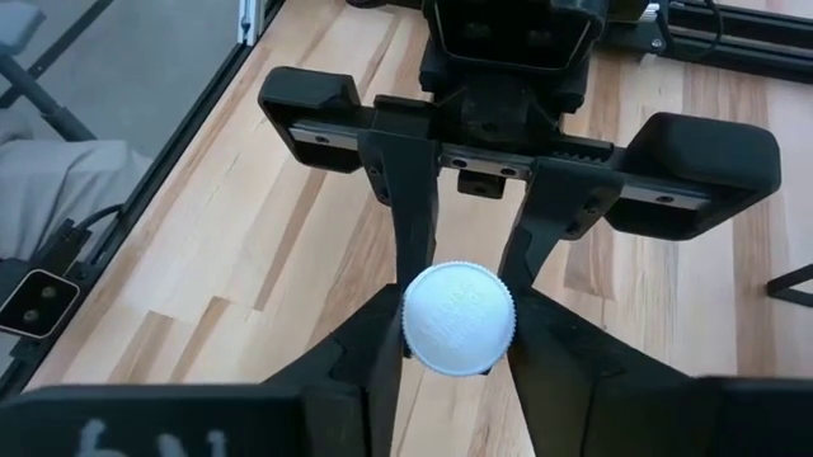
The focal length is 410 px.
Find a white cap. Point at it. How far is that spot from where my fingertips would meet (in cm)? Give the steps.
Where the fingertips would meet: at (452, 300), depth ≈ 10.9 cm
White cap: at (459, 304), depth ≈ 9.3 cm
Forward = object depth − fingertip depth = 9.3 − 10.9 = -1.6 cm
Right of the fingertips ≈ 0.0 cm
Down from the fingertips ≈ -0.2 cm
Straight-line distance = √(forward² + right² + down²) = √((-1.6)² + 0.0² + (-0.2)²) = 1.6 cm
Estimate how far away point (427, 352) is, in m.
0.092
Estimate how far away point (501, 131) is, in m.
0.151
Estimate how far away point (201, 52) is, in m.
1.589
